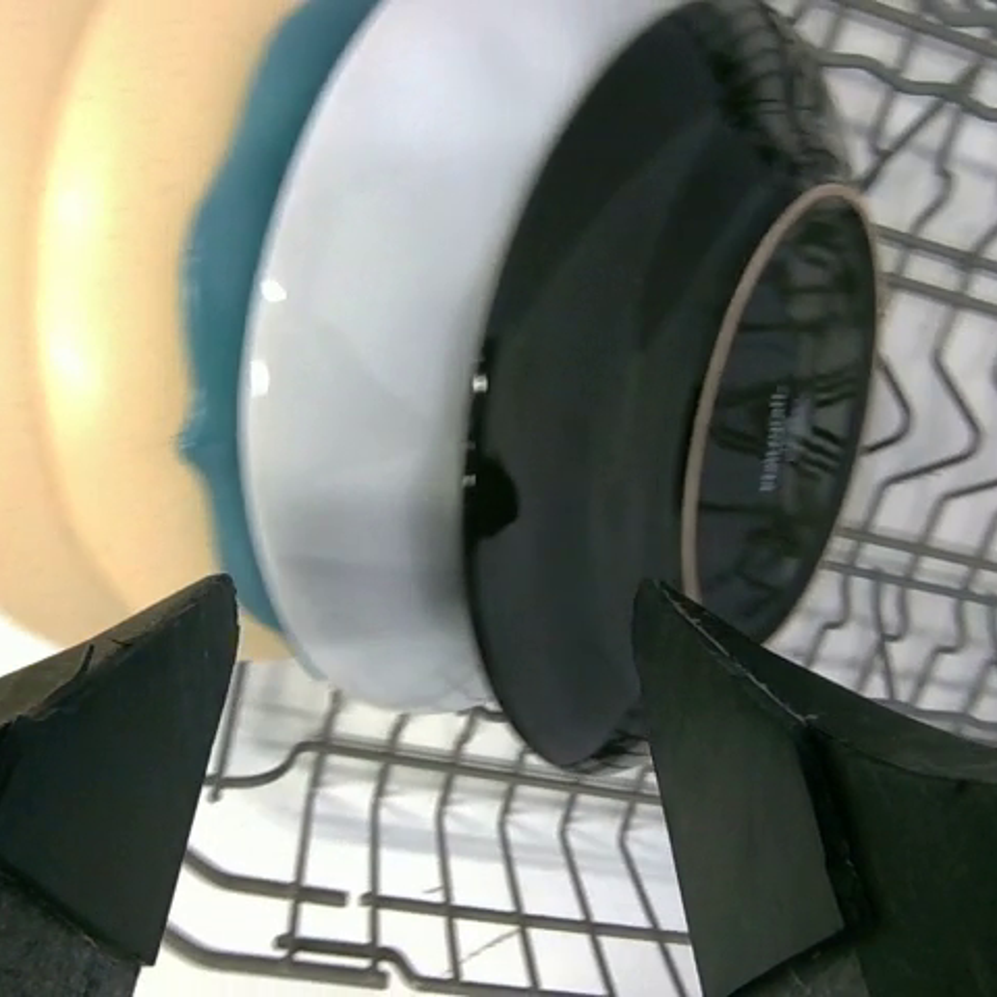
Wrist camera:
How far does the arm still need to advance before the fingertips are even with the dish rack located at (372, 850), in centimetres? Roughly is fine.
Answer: 2 cm
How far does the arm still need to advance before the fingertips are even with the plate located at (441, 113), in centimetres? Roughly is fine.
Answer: 7 cm
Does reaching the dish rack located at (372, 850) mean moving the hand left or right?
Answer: left
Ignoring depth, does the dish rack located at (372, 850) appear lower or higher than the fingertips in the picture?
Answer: lower
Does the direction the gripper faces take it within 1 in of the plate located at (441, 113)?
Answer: no
